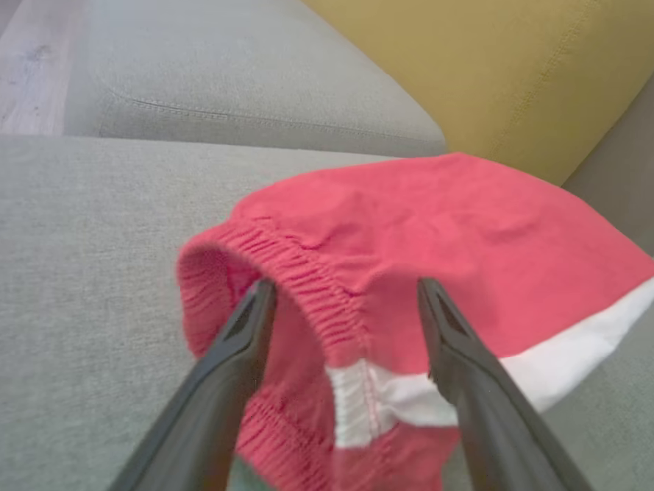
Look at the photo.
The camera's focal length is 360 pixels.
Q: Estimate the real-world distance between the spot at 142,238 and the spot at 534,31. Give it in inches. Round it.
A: 25
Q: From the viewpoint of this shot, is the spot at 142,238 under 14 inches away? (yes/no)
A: Yes.
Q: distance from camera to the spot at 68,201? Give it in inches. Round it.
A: 8
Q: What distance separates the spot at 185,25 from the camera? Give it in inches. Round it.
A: 21
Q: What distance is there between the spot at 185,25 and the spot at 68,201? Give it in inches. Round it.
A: 18
